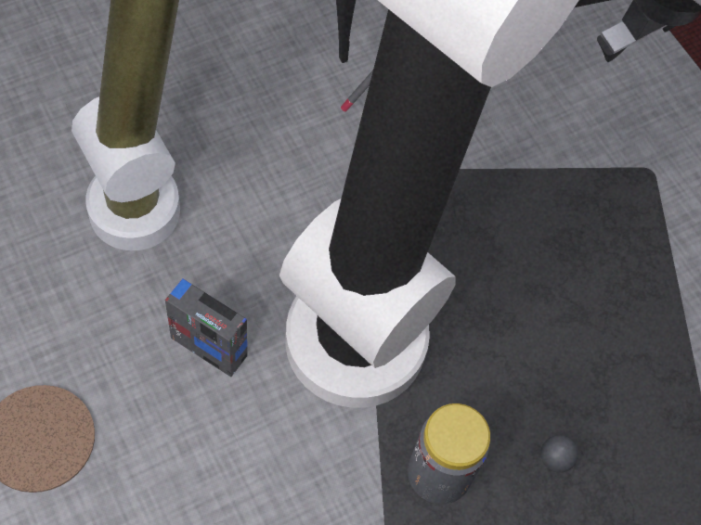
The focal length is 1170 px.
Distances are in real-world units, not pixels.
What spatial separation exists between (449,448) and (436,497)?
0.092 meters

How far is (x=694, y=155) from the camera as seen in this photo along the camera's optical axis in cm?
128.0

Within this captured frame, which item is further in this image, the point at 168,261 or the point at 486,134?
the point at 486,134

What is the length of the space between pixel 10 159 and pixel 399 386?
0.475m

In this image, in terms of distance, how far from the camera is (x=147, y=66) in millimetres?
959

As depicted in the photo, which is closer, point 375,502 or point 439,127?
point 439,127

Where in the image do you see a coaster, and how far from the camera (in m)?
(37,439), 1.074 m

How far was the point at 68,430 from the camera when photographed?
108.0cm

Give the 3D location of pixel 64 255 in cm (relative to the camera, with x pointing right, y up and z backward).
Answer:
(-28.7, 0.7, -116.8)

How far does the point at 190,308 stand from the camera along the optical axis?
105.4cm

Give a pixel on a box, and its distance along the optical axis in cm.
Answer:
[207, 327], 104.9 cm

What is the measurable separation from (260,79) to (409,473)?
47.6 centimetres

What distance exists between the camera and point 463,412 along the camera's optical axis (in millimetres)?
998

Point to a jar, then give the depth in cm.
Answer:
(448,454), 98.0 cm

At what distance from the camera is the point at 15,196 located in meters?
1.195

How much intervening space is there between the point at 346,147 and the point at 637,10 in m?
0.335

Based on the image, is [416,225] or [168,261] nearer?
[416,225]

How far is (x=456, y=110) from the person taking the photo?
768mm

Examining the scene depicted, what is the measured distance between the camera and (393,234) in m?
0.890

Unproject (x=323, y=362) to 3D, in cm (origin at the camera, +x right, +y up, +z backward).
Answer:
(-2.5, -9.4, -109.7)
